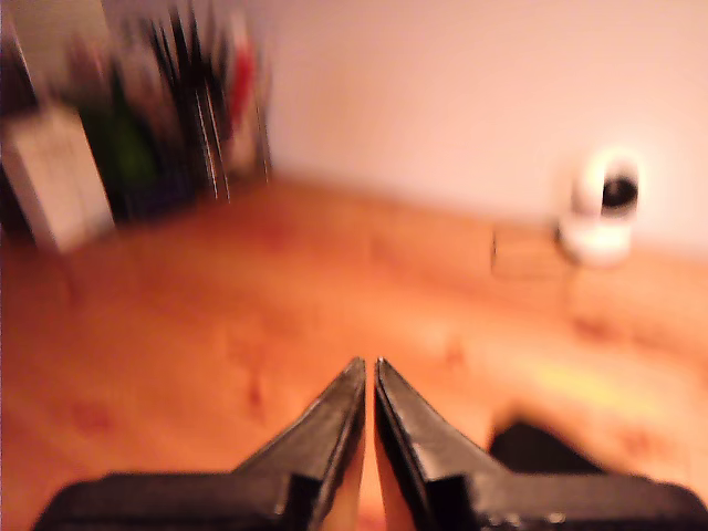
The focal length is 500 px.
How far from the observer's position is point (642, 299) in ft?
1.868

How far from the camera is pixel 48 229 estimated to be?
0.693 m

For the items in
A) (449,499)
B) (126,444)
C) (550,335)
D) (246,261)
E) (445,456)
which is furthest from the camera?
(246,261)

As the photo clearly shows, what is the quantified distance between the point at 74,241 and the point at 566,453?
681mm

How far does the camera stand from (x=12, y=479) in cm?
38.3

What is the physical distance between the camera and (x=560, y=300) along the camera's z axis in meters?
0.572

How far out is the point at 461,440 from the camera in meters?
0.088

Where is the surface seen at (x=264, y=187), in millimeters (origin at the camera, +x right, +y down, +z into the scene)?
(-173, -141, 906)

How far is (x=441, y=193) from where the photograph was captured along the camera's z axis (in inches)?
30.57

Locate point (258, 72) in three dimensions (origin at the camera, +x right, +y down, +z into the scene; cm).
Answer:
(-17.2, -32.4, 84.5)

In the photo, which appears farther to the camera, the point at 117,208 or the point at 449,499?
the point at 117,208

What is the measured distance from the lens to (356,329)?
537mm

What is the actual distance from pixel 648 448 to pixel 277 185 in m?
0.700

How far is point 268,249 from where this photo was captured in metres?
0.698

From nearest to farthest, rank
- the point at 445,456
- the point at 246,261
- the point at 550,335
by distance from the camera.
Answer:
the point at 445,456 → the point at 550,335 → the point at 246,261

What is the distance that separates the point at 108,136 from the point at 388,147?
1.387ft

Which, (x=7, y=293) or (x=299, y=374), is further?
(x=7, y=293)

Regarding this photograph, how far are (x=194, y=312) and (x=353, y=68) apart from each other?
1.405 feet

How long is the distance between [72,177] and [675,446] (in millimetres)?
758

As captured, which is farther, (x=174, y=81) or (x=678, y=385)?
(x=174, y=81)

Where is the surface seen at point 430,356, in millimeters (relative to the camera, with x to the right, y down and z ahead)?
(69, 90, 495)

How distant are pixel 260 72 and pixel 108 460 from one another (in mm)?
654

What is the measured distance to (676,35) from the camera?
53.3cm
